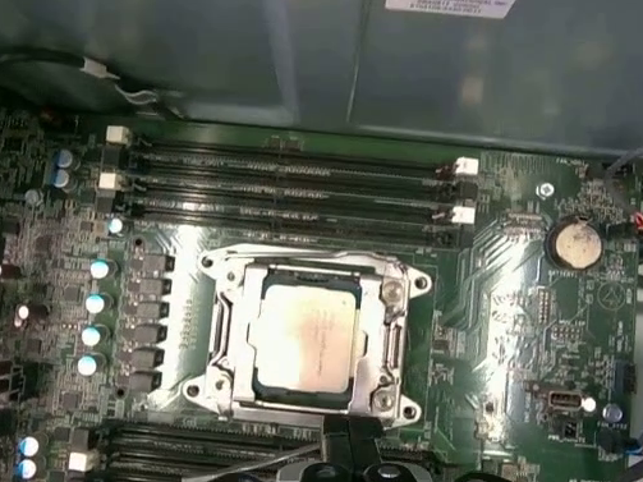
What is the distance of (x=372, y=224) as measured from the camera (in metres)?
0.227

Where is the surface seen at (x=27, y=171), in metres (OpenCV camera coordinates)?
(-0.136, -0.032, 0.232)

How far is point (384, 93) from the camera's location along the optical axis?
18.8cm

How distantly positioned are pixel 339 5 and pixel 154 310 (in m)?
0.149

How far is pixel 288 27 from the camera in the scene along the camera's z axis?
0.480 feet

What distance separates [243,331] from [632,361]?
17.3 cm

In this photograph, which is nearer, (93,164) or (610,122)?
(610,122)

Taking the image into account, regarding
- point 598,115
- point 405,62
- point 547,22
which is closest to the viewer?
point 547,22

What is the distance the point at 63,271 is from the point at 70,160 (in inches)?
1.98

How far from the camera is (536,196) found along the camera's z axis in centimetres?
23.1

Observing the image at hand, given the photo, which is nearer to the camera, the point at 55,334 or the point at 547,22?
the point at 547,22

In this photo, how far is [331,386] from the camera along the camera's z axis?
0.707 feet

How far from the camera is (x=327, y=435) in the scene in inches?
5.52

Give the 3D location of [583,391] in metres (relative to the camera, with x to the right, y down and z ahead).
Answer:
(0.116, 0.067, 0.223)

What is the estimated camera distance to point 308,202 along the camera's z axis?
227 mm

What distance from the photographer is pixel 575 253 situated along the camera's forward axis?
223 mm

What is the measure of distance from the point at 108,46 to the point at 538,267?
0.197 metres

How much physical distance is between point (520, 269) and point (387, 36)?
130 millimetres

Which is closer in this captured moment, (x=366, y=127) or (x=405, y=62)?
(x=405, y=62)

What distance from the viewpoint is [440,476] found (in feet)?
0.696

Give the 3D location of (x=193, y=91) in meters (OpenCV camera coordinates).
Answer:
(-0.054, -0.063, 0.214)

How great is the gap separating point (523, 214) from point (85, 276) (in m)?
0.201

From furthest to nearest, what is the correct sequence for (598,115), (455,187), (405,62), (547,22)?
(455,187) > (598,115) > (405,62) > (547,22)
